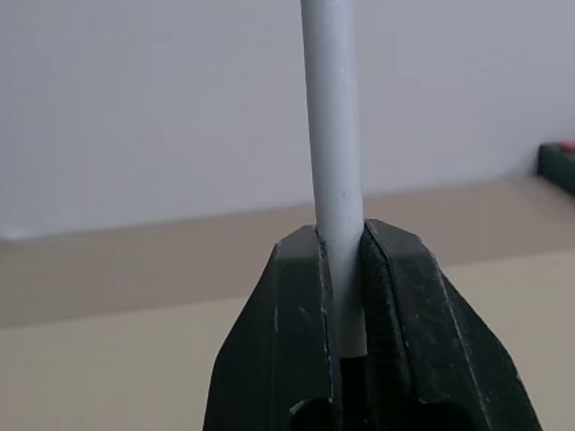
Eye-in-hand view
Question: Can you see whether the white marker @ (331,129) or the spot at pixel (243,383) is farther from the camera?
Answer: white marker @ (331,129)

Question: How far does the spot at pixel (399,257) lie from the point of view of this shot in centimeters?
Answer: 7.9

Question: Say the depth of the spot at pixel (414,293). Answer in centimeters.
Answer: 7.1

